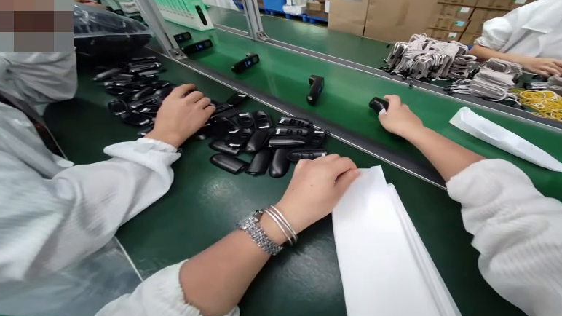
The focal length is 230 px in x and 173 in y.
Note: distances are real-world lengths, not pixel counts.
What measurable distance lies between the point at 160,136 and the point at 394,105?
0.433 m

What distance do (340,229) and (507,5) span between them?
3.169 m

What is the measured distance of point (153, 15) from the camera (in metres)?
0.666

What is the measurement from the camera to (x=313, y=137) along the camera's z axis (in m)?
0.438

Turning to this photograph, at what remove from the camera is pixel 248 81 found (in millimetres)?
644

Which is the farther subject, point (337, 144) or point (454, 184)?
point (337, 144)

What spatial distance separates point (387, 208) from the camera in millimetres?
312

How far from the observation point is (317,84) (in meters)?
0.567

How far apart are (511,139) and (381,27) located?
0.936 m

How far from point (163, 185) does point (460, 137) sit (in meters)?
0.544

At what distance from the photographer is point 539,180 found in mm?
343

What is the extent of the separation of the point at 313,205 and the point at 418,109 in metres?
0.446

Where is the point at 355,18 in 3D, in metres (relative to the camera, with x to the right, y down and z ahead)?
(0.338, -0.873, 0.904)

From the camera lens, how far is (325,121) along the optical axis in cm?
47.7

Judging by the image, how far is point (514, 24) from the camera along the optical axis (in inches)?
21.39

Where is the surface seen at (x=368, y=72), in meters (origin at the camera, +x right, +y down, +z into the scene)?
(0.265, -0.349, 0.629)

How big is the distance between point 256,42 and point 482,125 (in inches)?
38.25

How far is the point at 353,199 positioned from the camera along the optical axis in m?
0.312

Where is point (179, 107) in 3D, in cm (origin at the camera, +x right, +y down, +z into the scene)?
(-17.9, -12.4, 44.9)
